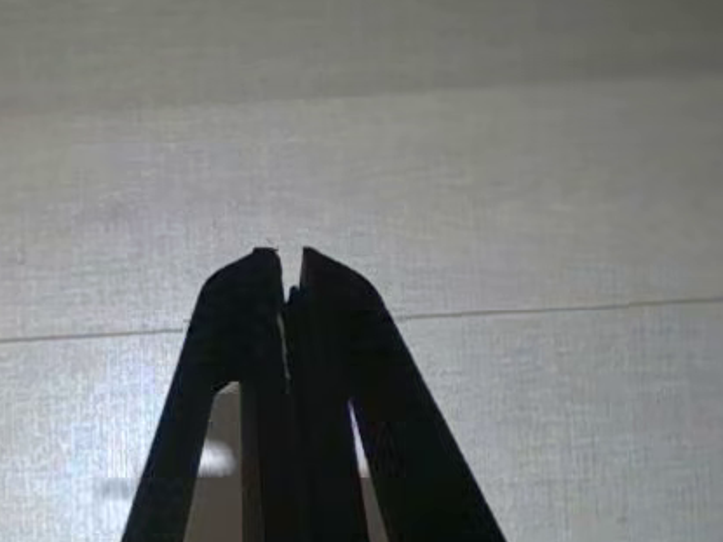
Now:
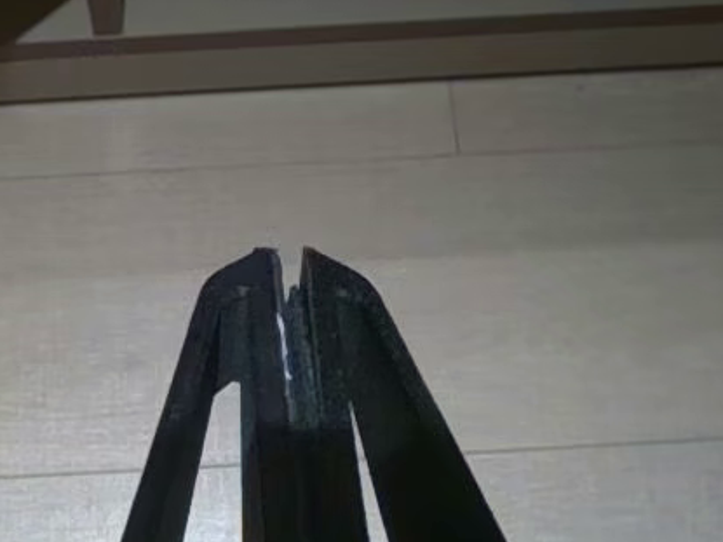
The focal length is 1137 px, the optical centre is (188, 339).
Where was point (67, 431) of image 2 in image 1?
[48, 291]
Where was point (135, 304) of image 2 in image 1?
[121, 145]
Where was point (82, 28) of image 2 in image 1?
out of view
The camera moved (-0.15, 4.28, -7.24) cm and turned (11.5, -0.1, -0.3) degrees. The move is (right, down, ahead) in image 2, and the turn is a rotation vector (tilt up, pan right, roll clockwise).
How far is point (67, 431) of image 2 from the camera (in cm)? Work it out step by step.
In image 1: (48, 291)
Lens distortion: small
Without the rotation = (48, 291) rotated by (-11.5, 0.1, 0.3) degrees = (48, 520)
Shift in y = 520 - 431 = 89 px
Pixels from centre = 520 - 339 = 181 px
Depth = (focal length * move down - pixels from centre * move ahead) / shift = (1137 * 4.28 - 181 * (-7.24)) / 89 = (4866.36 - (-1310.44)) / 89 = 6176.8 / 89 = 69.4 cm
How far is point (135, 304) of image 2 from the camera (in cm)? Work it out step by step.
In image 1: (121, 145)
Lens distortion: small
Without the rotation = (121, 145) rotated by (-11.5, 0.1, 0.3) degrees = (124, 375)
Shift in y = 375 - 304 = 71 px
Pixels from centre = 375 - 339 = 36 px
Depth = (focal length * move down - pixels from centre * move ahead) / shift = (1137 * 4.28 - 36 * (-7.24)) / 71 = (4866.36 - (-260.64)) / 71 = 5127 / 71 = 72.2 cm
